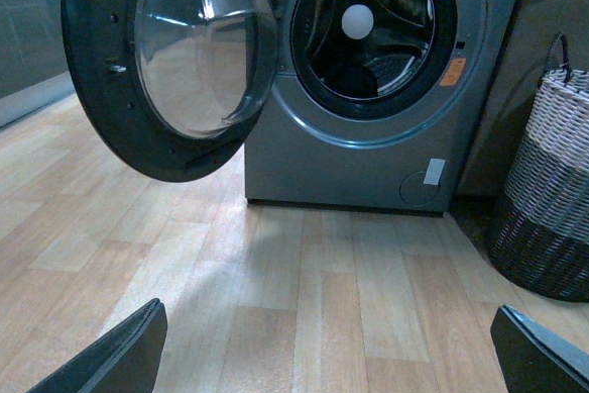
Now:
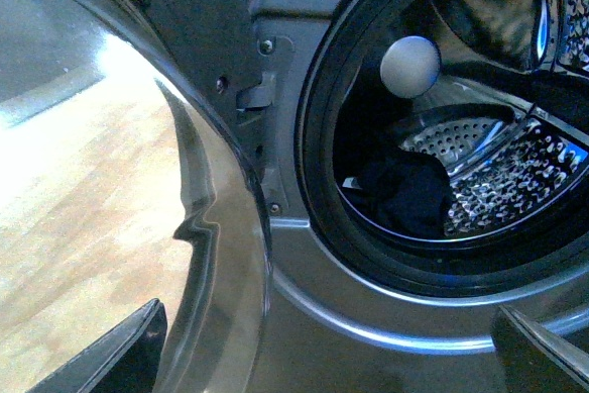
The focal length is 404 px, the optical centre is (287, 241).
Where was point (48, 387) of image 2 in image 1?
on the gripper
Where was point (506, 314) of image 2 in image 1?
on the gripper
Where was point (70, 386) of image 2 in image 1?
on the gripper
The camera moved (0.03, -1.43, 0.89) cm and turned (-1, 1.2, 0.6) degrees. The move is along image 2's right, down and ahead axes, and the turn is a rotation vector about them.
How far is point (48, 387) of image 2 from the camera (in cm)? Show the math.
In image 1: it moves with the camera, so can't triangulate
Estimated depth ≈ 6.8 cm
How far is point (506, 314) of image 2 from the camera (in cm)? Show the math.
In image 1: it moves with the camera, so can't triangulate
Estimated depth ≈ 9.4 cm
